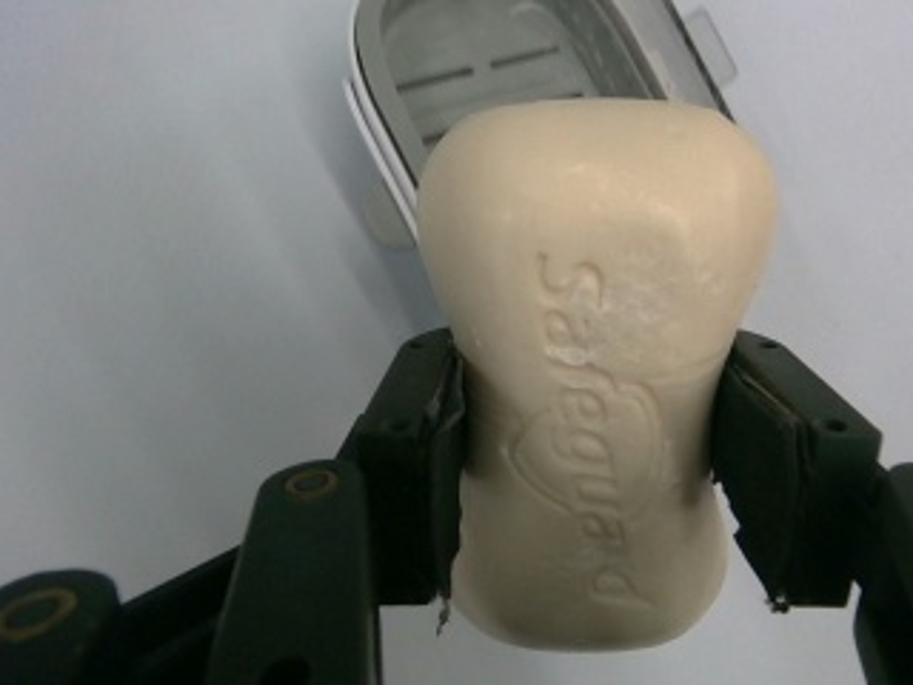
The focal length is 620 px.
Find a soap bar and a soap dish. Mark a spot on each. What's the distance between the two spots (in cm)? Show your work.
Soap bar: pixel (597, 201), depth: about 7.6 cm
Soap dish: pixel (455, 58), depth: about 18.1 cm
Offset across the image: about 7.3 cm
Depth offset = 18.1 - 7.6 = 10.5 cm
Total distance = sqrt(offset across the image^2 + depth offset^2) = sqrt(7.3^2 + 10.5^2) = 12.8 cm
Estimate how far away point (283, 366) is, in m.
0.195
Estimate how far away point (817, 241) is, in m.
0.229
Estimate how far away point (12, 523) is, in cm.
18.1
